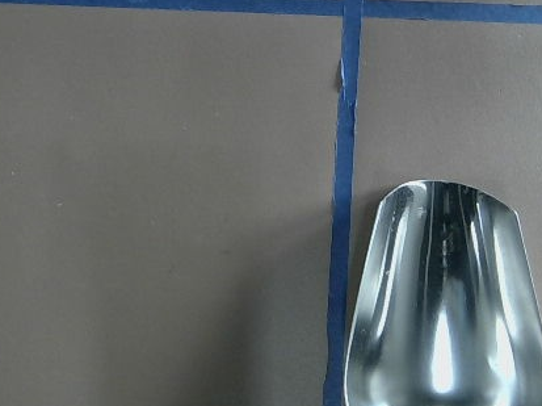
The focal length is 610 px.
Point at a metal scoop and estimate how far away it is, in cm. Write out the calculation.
Location: (448, 364)
Opposite edges: (353, 319), (538, 319)
Size in pixels = 538 − 353 = 185 px
True size ≈ 9.2 cm
Distance = focal length × true size / size in pixels = 610 × 9.2 / 185 = 30.3 cm
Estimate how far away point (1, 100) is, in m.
0.345
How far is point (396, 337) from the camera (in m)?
0.309
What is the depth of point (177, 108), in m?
0.339
